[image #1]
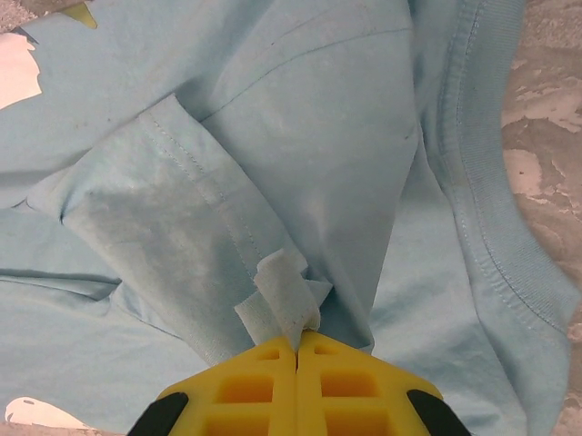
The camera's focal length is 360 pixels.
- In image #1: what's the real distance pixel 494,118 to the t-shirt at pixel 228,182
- 12.5 centimeters
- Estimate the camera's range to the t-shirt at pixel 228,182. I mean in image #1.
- 16.4 centimeters
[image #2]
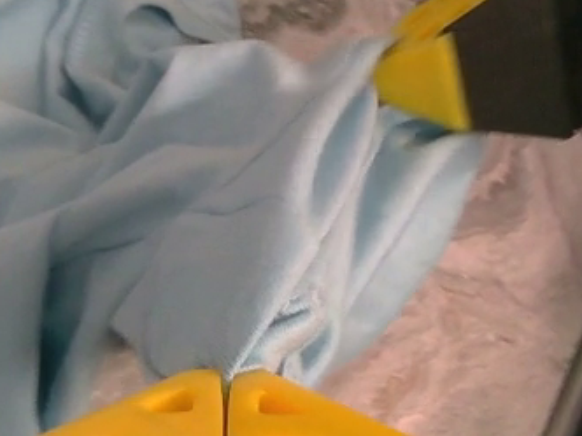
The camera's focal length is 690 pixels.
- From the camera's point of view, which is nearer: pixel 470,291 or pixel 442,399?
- Pixel 442,399
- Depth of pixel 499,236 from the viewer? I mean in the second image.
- 51.0 centimeters
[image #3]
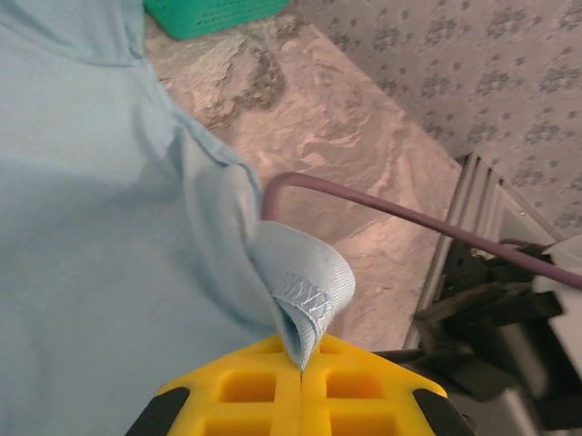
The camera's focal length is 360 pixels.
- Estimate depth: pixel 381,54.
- 60.7 centimeters
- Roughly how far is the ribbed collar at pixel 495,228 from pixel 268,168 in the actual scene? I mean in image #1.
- 11.1 centimeters
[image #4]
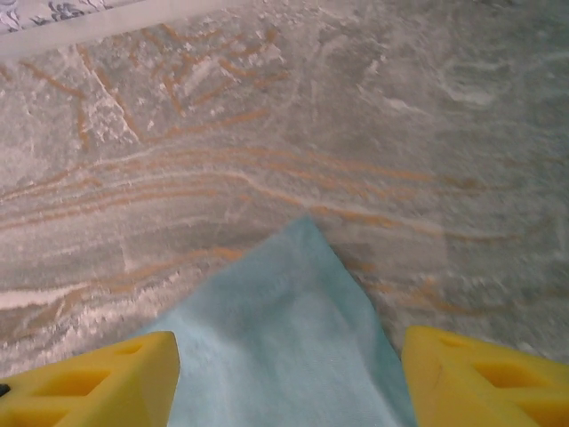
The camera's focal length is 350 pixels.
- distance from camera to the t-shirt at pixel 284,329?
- 12.0 centimeters
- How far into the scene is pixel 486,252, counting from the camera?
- 11.6 centimeters
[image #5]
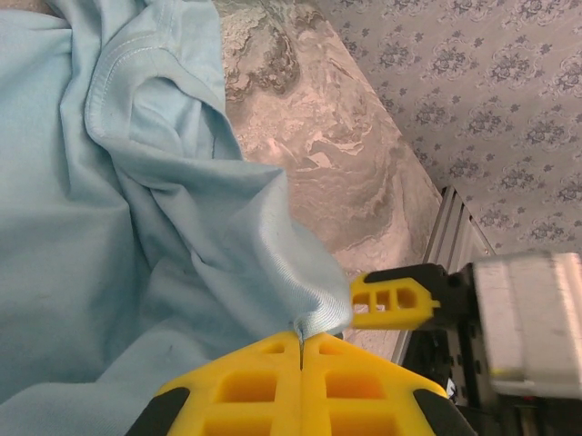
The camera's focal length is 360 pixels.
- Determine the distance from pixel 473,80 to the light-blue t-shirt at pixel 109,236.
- 56.4 centimeters
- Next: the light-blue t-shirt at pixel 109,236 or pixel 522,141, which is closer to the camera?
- The light-blue t-shirt at pixel 109,236
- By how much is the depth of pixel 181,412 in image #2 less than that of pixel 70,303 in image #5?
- 10.0 centimeters
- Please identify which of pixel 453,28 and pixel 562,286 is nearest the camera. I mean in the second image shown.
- Pixel 453,28
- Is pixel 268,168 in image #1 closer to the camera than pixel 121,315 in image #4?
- No
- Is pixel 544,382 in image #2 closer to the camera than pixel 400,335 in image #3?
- No
